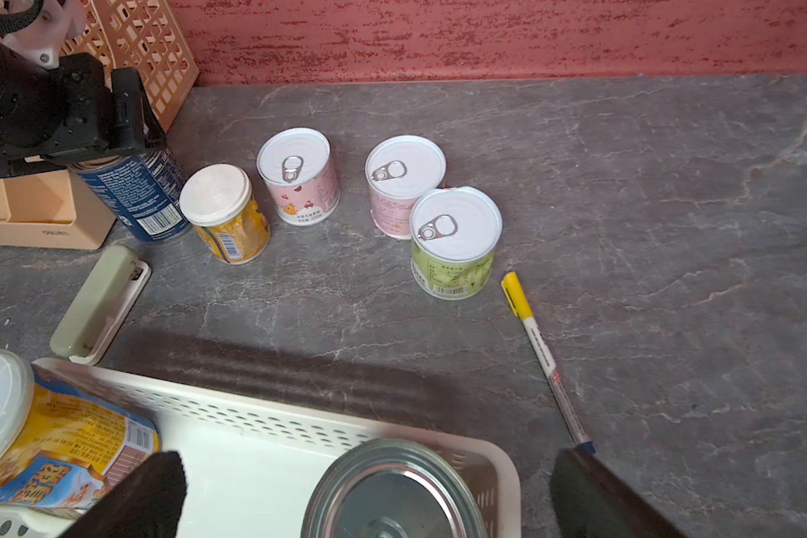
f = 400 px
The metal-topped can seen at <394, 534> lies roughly 11.6 cm from the fingertips.
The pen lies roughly 28.9 cm from the fingertips.
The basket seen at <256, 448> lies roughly 25.3 cm from the fingertips.
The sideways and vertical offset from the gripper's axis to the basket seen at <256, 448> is 8.5 cm to the left and 18.4 cm down.
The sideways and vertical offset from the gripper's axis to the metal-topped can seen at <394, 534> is 1.4 cm to the right and 10.5 cm down.
